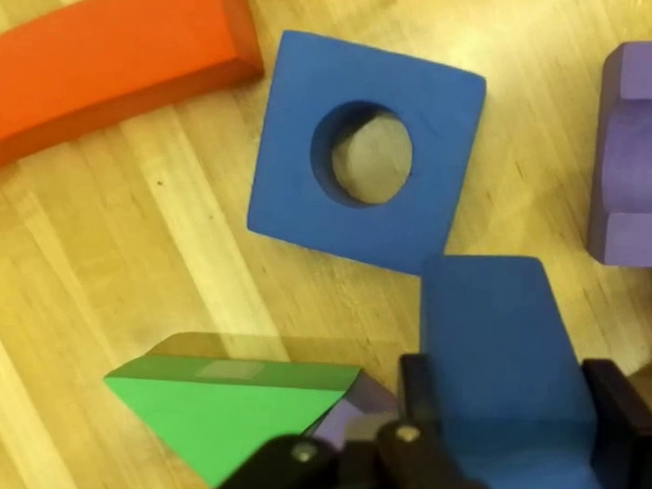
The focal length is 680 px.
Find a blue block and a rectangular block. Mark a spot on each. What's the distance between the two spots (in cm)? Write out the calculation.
Blue block: at (340, 81), depth ~ 24.2 cm
Rectangular block: at (122, 54), depth ~ 25.2 cm
Gap in the image plane ~ 8.2 cm
Depth gap = 25.2 - 24.2 = 1.0 cm
Straight-line distance = sqrt(gap in the image plane**2 + depth gap**2) = sqrt(8.2**2 + 1.0**2) = 8.3 cm
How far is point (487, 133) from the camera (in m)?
0.274
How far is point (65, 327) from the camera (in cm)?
31.9
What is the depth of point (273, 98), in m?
0.246
